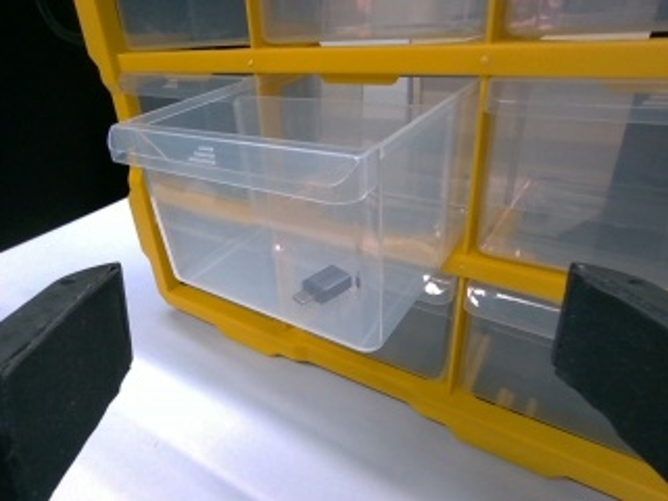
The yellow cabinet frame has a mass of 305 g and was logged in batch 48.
[request] Say the depth of the point at column 570, row 49. Round it.
[reply] 17 cm
[request] Between the point at column 431, row 99 and the point at column 280, row 149, which is further from where the shot was taken?
[reply] the point at column 431, row 99
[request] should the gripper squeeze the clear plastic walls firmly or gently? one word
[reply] Gently
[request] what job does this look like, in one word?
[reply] Sorting
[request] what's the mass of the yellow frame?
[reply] 305 g
[request] please estimate depth for the point at column 470, row 264
Round it.
[reply] 22 cm
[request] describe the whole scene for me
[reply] A yellow-framed cabinet with clear plastic compartments stands on a white surface. One compartment is pulled out towards the camera and has a small dark connector in it. Two black gripper fingers show at the left and right edges.
[request] Find the depth of the small black adapter at column 324, row 282. Round it.
[reply] 17 cm
